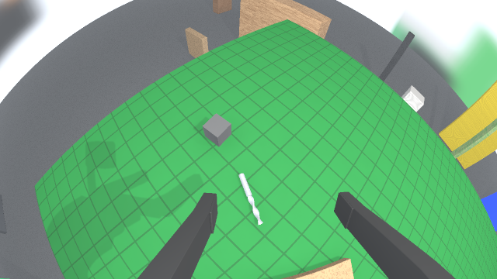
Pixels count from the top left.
Hey, is the block at pixel (217, 129) within 14 cm of your fingertips right now? (Y/N)
N
How far should the end effector advance along its axis to be level with the drill bit at pixel (250, 197)? Answer in centimetres. Just the number.
15.2
Relative to the gripper, how far over to the left or right is the drill bit at pixel (250, 197)? Answer in centimetres. Just the number. Use signs: + is right.
-1.5
I'm the arm. In my wrist camera, how far is the spot at pixel (93, 129) above or below where I'm pointing? Answer in centimetres. Just the number. Positive means up.
+0.9
In this picture, the spot at pixel (317, 190) is left of the gripper or right?
right
